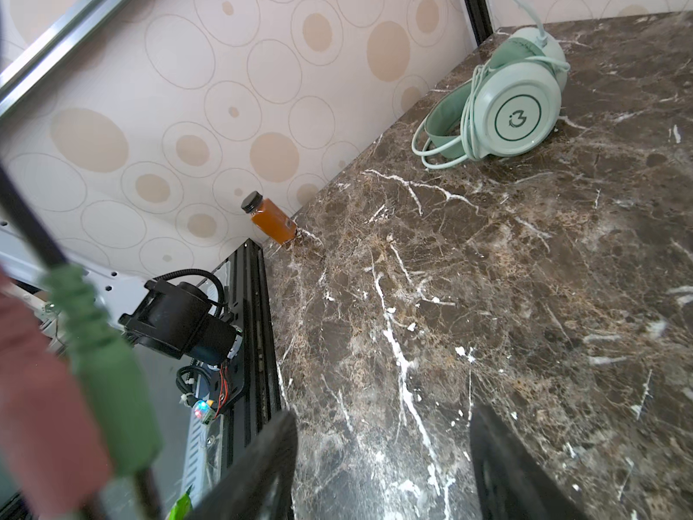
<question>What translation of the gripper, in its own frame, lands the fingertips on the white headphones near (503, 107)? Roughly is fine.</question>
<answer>The white headphones are 15 centimetres right, 8 centimetres up and 32 centimetres forward.</answer>
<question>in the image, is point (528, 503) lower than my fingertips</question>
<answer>Yes.</answer>
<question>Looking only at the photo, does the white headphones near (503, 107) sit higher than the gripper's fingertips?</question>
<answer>Yes.</answer>
